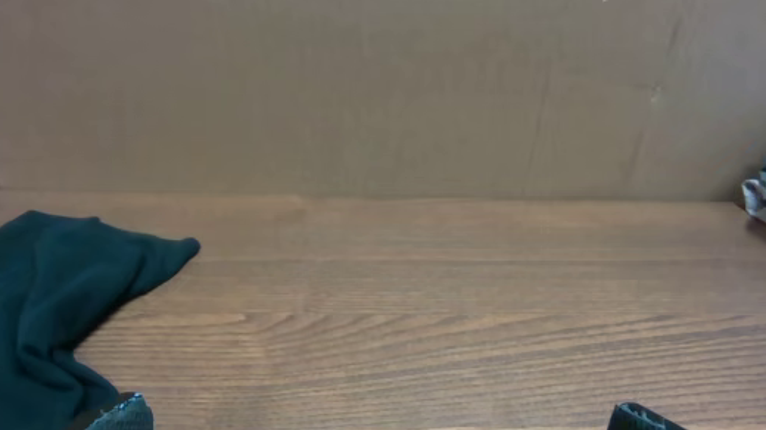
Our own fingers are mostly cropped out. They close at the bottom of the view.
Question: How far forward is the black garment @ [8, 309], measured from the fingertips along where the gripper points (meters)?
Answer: 0.222 m

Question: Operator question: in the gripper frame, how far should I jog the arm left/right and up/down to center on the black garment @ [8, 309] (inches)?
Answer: 10.8 in left, 4.7 in down

